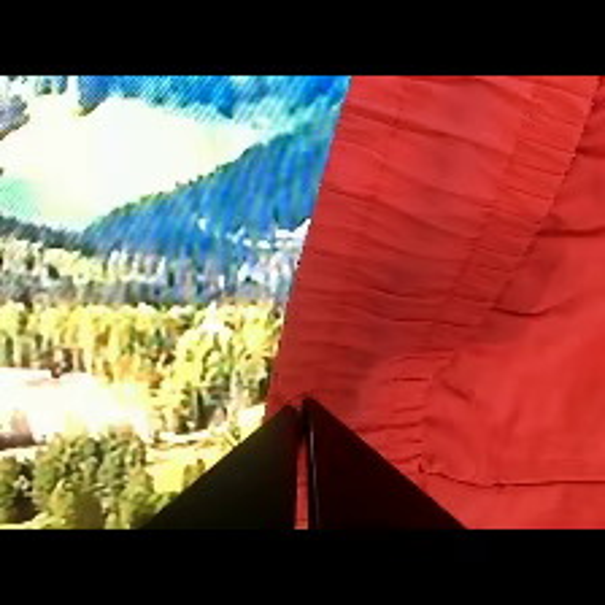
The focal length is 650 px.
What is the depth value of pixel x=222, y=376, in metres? roughly 0.200 m
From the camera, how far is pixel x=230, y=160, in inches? roughly 7.9 in
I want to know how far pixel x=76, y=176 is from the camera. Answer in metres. roughly 0.192 m
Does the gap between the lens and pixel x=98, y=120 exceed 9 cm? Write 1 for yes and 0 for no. 1
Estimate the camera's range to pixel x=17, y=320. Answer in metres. roughly 0.188 m
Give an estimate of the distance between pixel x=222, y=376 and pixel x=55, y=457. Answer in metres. roughly 0.056 m
